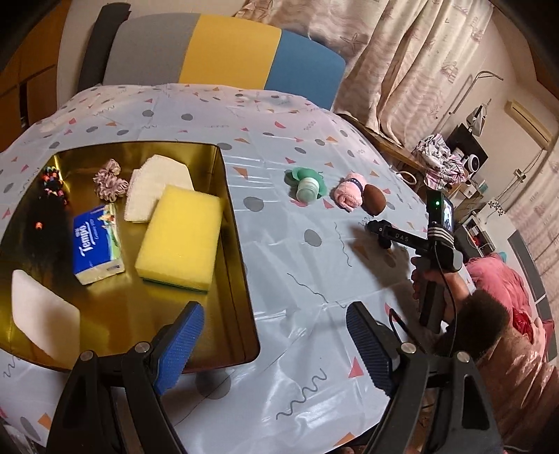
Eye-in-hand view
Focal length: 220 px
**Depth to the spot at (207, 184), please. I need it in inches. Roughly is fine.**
About 12 inches

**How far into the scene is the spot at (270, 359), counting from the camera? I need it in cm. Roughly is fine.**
About 18 centimeters

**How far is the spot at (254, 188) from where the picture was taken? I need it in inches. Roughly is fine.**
About 13 inches

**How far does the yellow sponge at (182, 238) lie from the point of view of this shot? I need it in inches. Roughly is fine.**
About 7 inches

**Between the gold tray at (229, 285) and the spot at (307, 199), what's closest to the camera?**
The gold tray at (229, 285)

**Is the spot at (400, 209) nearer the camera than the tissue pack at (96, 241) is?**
No

